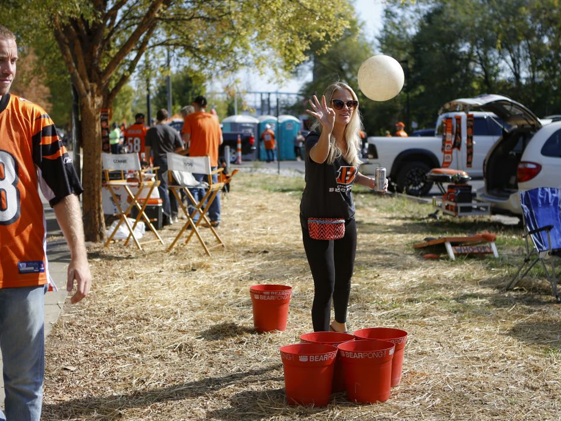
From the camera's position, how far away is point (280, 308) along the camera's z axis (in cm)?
556

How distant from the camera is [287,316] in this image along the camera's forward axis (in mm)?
5739

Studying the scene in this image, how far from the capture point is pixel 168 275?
8039mm

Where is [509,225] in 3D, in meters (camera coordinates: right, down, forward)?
(3.90, 0.25, 11.92)

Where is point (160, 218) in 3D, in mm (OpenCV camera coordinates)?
(-1948, 128, 11258)

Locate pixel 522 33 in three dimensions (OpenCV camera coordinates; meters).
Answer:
(13.06, -9.59, 37.79)

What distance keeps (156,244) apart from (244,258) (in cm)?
161

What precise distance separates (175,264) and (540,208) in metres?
4.30

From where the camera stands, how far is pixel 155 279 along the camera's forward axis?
25.5 ft

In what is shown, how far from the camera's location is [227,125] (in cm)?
3893

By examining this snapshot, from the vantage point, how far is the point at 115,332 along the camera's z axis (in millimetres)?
5749

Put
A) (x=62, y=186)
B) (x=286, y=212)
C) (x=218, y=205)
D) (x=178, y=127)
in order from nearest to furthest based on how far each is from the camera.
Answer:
(x=62, y=186) < (x=218, y=205) < (x=286, y=212) < (x=178, y=127)

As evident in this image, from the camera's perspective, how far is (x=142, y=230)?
10661 millimetres

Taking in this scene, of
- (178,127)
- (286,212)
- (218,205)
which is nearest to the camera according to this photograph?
(218,205)

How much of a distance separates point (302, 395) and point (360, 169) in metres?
13.2

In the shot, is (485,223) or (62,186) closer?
(62,186)

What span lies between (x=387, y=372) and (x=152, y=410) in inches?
55.2

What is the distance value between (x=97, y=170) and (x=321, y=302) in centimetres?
603

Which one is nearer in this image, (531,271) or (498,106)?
(531,271)

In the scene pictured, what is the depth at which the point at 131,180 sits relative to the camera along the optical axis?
34.2 ft

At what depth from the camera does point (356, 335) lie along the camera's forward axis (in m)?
4.47

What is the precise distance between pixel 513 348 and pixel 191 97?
107ft

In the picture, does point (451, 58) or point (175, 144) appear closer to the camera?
point (175, 144)
